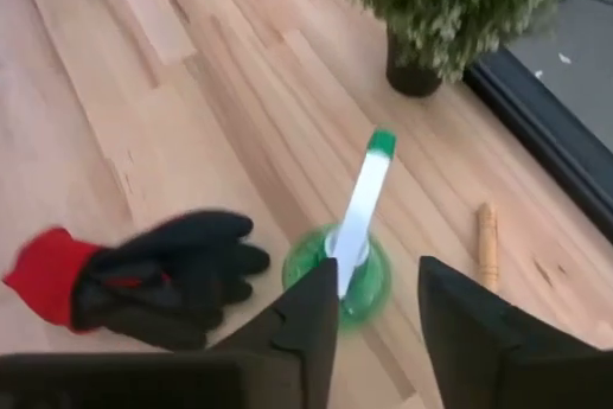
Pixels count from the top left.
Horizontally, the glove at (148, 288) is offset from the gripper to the left.
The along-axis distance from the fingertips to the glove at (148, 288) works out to 6.0 inches.
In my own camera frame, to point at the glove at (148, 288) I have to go down.
